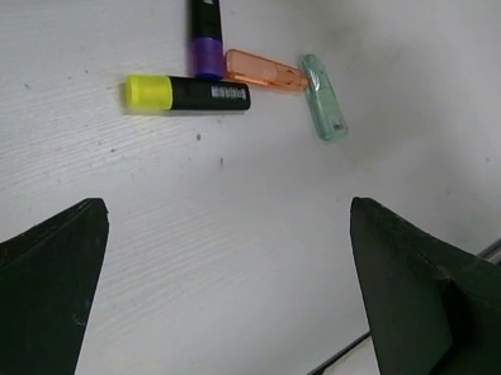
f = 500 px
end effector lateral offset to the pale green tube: Right by 78 mm.
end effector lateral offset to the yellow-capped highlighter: Left by 40 mm.
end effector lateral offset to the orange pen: Right by 25 mm.
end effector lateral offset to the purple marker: Left by 25 mm.
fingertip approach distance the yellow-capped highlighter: 198 mm.
